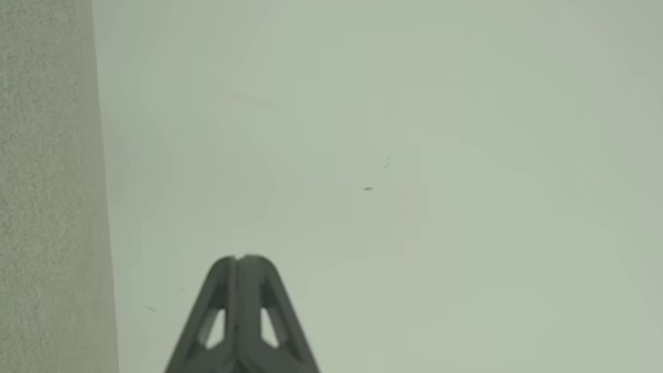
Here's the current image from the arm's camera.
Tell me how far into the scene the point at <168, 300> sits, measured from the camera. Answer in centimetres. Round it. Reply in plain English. Maybe 66 cm.
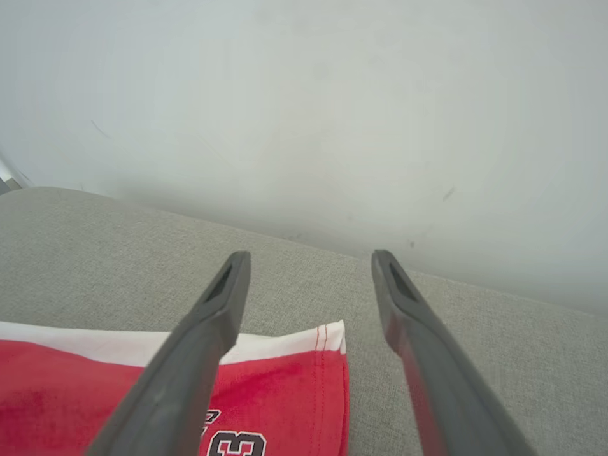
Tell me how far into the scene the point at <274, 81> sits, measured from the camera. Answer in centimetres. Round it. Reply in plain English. Maybe 33 cm.
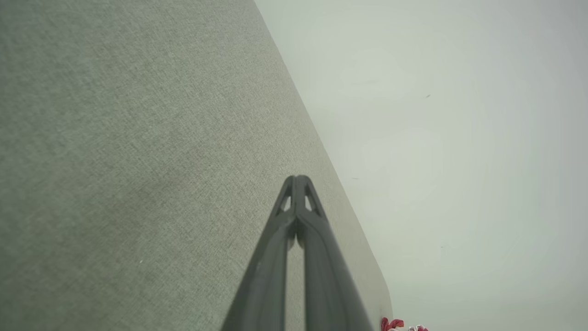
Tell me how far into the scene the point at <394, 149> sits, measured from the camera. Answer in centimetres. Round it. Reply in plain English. Maybe 60 cm.
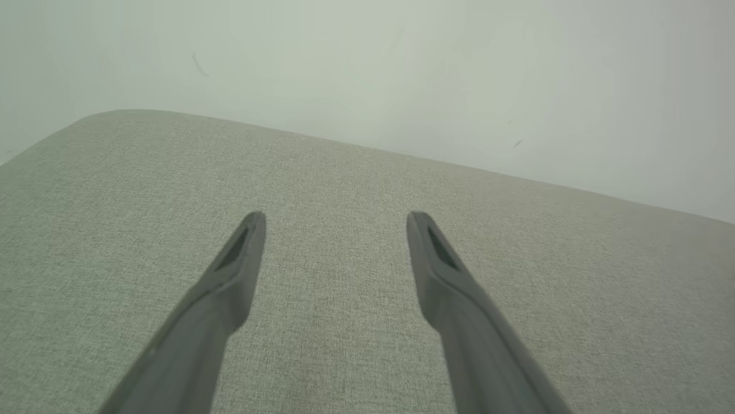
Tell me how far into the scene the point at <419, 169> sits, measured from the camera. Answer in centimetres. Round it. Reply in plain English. Maybe 43 cm.
